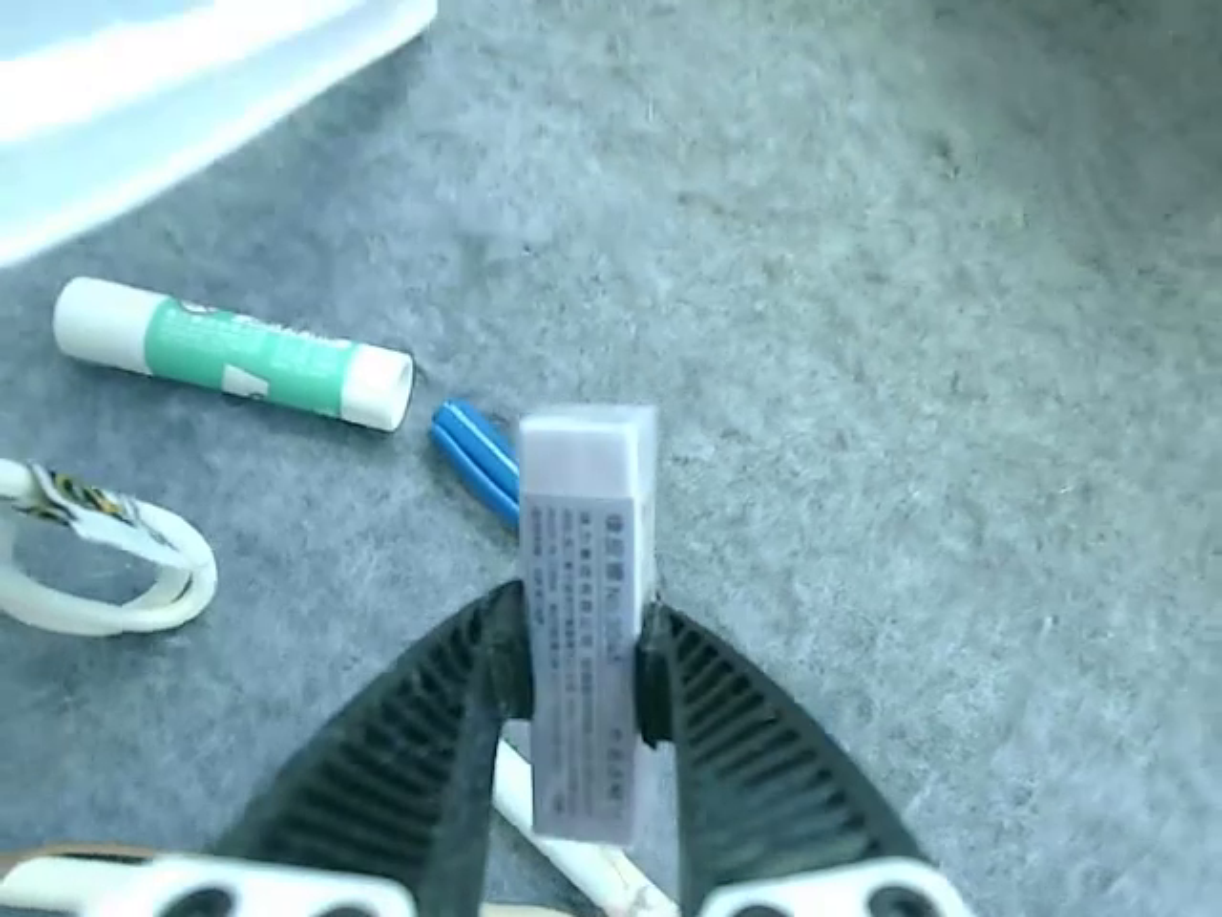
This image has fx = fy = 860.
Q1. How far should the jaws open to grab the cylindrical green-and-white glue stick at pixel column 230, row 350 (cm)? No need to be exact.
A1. I'd say 2 cm.

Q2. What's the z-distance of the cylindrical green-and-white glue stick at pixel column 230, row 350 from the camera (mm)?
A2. It's about 202 mm away.

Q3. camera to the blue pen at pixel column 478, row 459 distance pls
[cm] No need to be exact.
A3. Its depth is about 21 cm.

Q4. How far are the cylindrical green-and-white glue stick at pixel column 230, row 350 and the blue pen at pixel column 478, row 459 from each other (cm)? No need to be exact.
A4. Somewhere around 6 cm.

